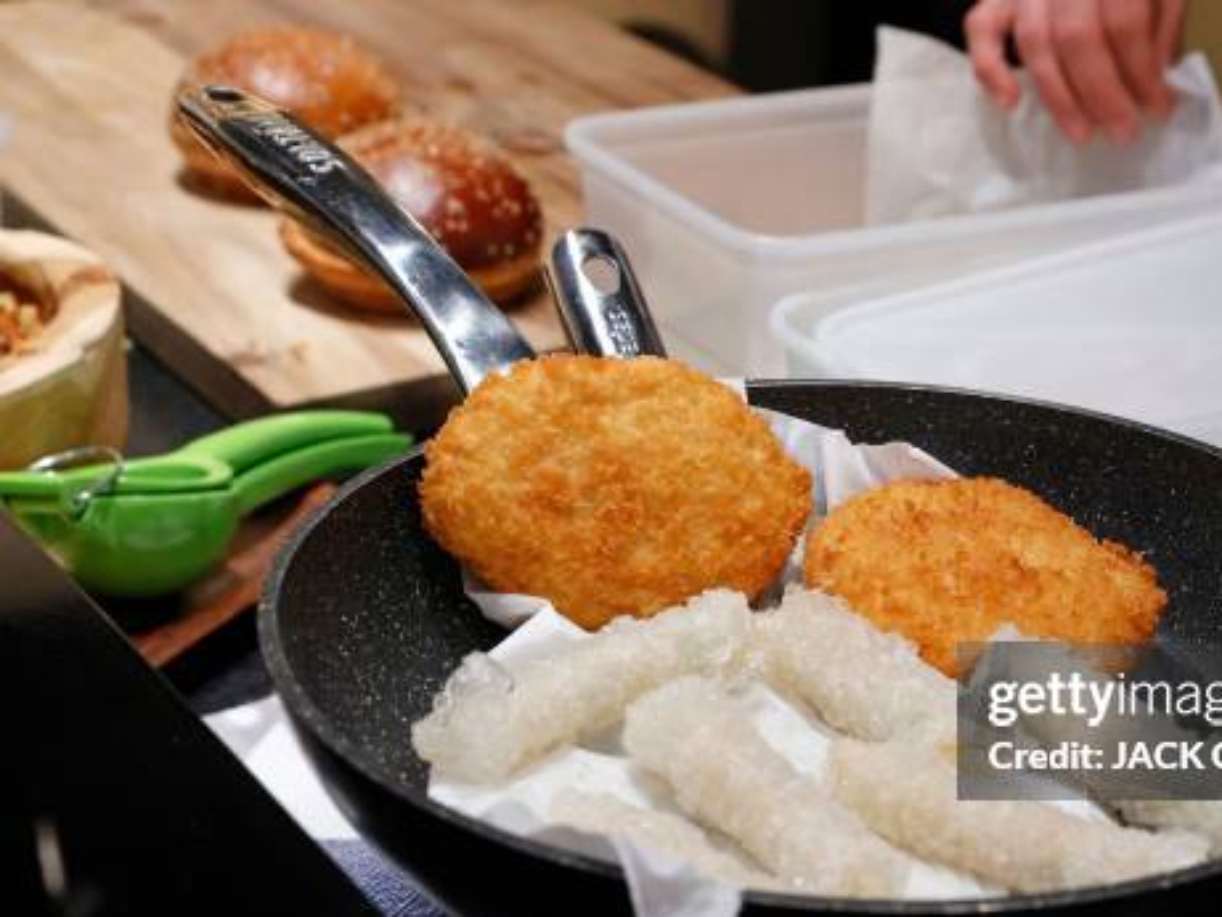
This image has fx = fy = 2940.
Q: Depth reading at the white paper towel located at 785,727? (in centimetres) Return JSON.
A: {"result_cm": 68.1}
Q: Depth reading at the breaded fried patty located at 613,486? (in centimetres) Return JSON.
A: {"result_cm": 72.3}
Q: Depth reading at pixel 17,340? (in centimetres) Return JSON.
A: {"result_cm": 94.8}
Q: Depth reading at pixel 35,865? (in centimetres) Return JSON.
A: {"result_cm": 59.9}
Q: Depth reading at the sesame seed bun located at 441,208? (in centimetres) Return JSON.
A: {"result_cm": 124.1}
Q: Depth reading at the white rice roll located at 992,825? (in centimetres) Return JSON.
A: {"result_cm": 61.1}
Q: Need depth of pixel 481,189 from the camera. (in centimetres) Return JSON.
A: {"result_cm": 125.9}
